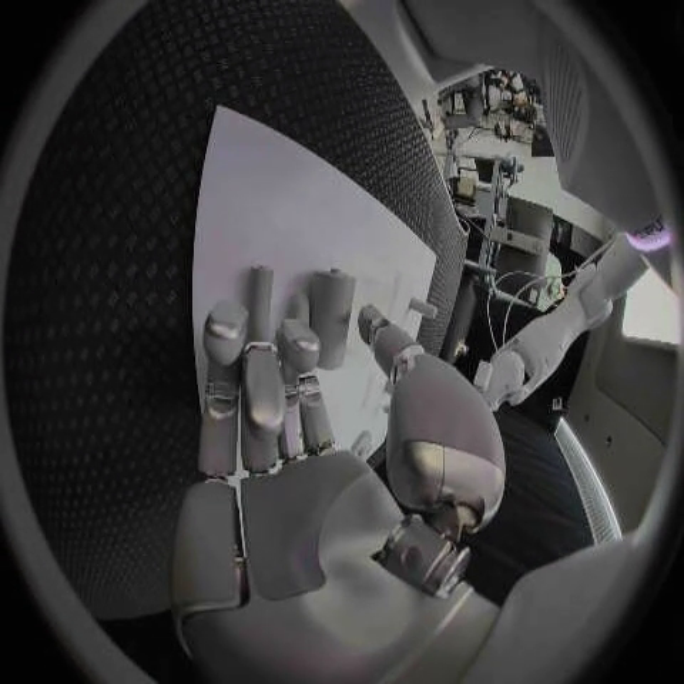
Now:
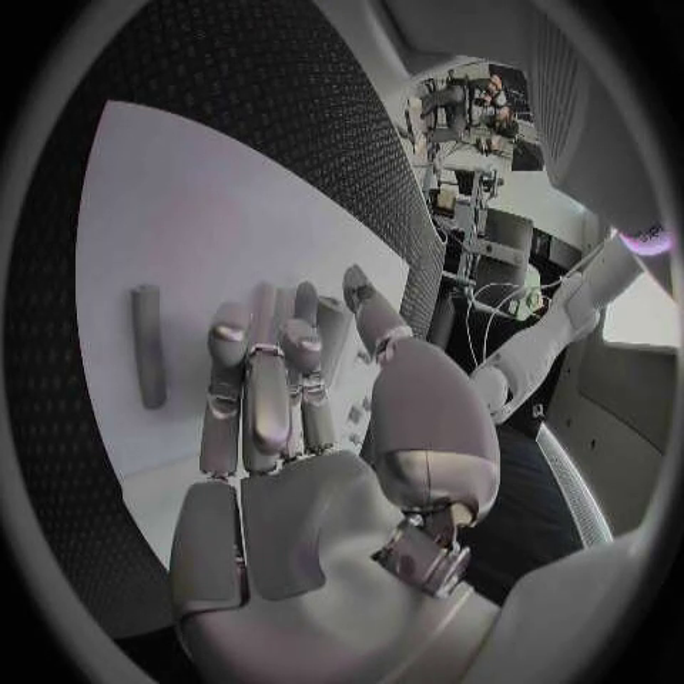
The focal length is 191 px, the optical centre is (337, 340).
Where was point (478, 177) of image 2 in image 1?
[497, 165]
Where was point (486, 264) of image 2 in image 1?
[507, 252]
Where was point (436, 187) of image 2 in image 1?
[456, 175]
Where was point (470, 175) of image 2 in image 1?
[490, 163]
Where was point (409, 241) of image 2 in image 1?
[434, 230]
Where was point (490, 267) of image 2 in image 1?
[511, 255]
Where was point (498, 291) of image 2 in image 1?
[518, 280]
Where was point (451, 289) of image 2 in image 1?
[472, 277]
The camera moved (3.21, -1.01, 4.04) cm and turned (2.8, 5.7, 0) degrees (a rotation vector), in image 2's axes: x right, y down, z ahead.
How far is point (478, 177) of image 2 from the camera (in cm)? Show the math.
Same point in image 1: (497, 165)
Lens distortion: too large to triangulate
Depth by eye ≈ 87.4 cm
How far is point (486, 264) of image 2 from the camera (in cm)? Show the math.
Same point in image 1: (507, 252)
Lens distortion: too large to triangulate
Depth by eye ≈ 96.5 cm
